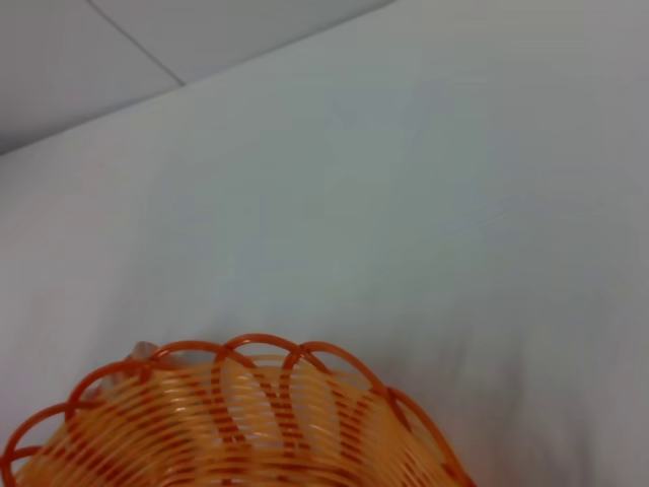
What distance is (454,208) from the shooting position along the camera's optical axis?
0.272m

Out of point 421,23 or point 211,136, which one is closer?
point 421,23

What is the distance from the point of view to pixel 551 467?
19.6cm

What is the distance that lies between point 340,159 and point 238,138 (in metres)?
0.108

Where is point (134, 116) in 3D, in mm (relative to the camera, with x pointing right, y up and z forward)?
(-176, 115, 553)

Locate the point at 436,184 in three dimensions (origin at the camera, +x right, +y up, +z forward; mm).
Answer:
(49, 28, 286)

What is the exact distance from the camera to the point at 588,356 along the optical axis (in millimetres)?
206

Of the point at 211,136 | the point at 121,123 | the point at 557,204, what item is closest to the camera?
the point at 557,204

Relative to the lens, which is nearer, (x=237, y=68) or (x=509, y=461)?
(x=509, y=461)

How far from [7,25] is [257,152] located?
0.908 feet

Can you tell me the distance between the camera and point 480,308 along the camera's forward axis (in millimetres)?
239

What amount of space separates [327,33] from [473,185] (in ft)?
0.641

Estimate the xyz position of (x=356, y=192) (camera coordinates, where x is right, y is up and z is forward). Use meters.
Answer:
(0.013, 0.027, 0.318)

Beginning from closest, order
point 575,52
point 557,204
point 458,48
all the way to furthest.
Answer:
point 557,204, point 575,52, point 458,48

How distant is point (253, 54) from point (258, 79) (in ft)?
0.088

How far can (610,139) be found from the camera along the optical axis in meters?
0.241

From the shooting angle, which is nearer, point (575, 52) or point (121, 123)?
point (575, 52)

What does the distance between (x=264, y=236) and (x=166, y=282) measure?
80 mm

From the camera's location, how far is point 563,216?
23.7 centimetres

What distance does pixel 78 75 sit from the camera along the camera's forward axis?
21.67 inches

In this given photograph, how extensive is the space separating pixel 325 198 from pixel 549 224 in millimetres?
128

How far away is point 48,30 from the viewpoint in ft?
1.646

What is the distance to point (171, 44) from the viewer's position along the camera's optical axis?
47.3 centimetres
